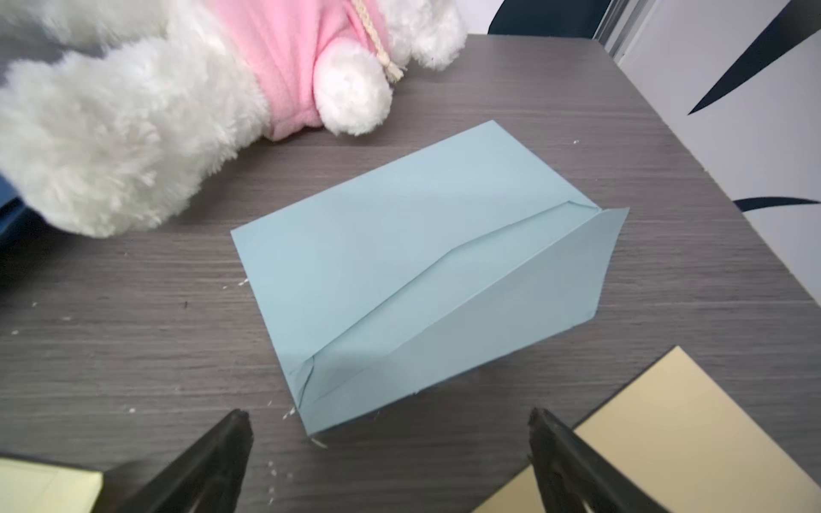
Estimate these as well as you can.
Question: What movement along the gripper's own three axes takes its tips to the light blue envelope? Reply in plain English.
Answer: For the jaws to reach the light blue envelope, they need to travel 0.009 metres right, 0.009 metres up and 0.081 metres forward.

